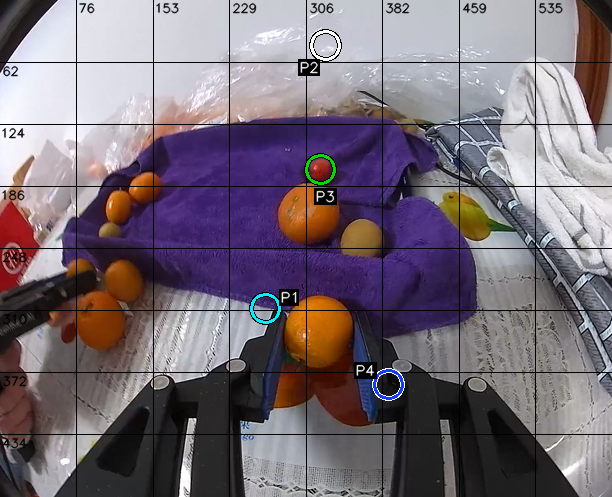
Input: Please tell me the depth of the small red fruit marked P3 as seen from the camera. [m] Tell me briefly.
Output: Looks like 0.208 m.
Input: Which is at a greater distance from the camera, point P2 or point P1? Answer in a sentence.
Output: Point P2 is more distant.
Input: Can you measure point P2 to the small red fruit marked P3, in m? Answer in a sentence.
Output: It's about 0.189 m.
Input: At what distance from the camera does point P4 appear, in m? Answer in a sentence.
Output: Point P4 sits about 0.069 m away.
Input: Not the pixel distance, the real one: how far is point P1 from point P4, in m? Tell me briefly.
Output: About 0.093 m.
